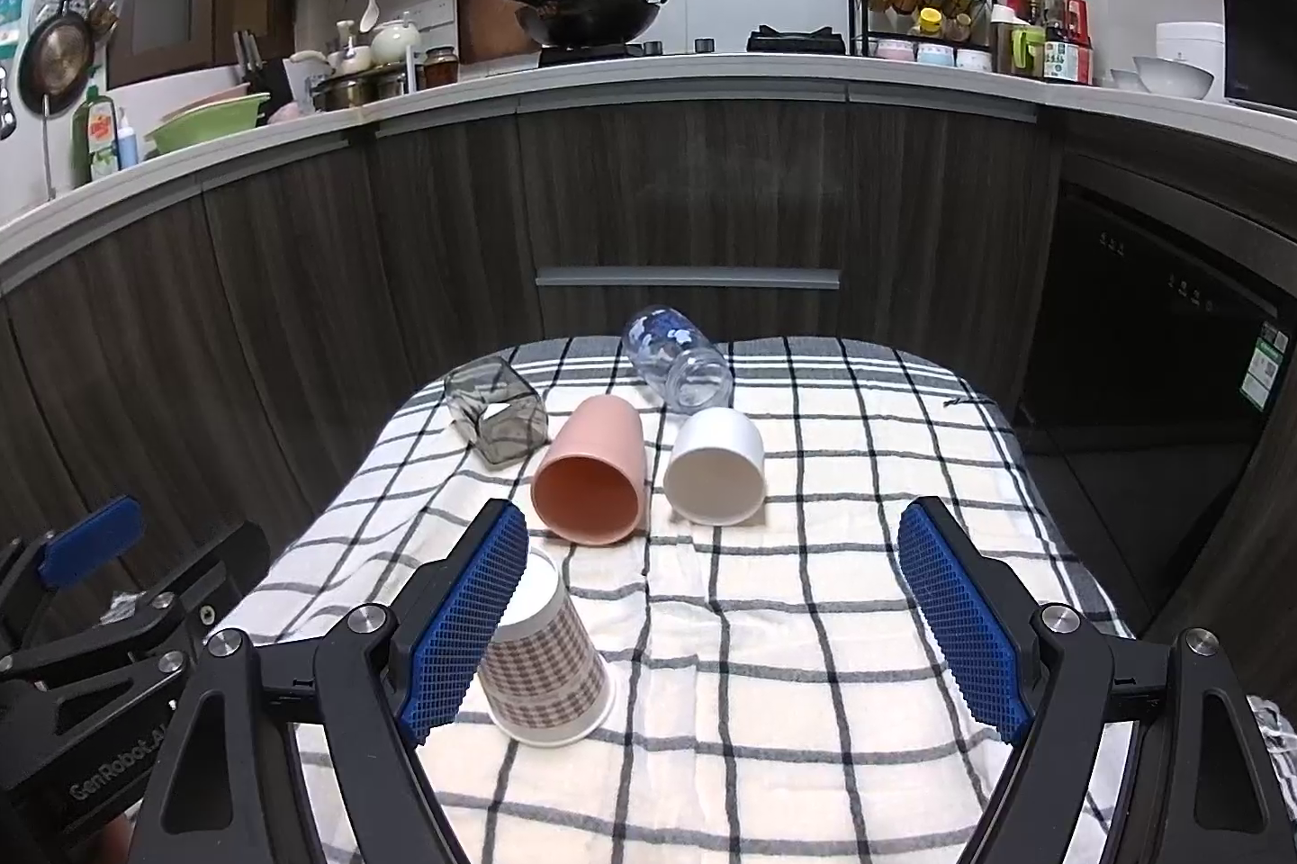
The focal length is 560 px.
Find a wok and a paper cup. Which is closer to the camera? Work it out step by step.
Wok: at (571, 20), depth ≈ 97.3 cm
Paper cup: at (716, 467), depth ≈ 35.1 cm
Compare the depths: 35.1 < 97.3
Closer to the camera: paper cup
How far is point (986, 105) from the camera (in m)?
0.80
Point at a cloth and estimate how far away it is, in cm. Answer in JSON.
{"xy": [791, 747], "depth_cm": 22.1}
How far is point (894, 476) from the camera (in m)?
0.41
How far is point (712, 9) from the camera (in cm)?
125.2
